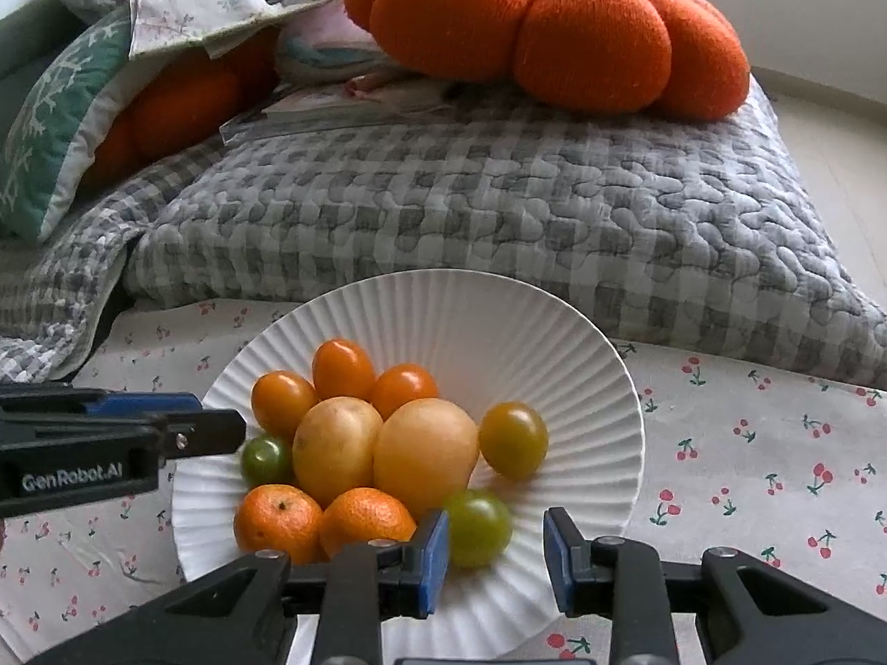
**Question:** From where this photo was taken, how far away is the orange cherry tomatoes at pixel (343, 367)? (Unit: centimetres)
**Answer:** Depth: 23.0 centimetres.

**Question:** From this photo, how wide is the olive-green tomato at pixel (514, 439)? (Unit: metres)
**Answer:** Somewhere near 0.029 metres.

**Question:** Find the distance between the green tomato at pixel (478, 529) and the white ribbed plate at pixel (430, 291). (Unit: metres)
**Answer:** My estimate is 0.144 metres.

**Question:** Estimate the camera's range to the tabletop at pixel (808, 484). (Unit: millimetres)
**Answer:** Around 222 millimetres.

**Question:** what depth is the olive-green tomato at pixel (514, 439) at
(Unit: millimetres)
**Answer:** Around 202 millimetres.

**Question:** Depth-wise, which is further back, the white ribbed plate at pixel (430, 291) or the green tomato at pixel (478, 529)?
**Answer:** The white ribbed plate sits farther back.

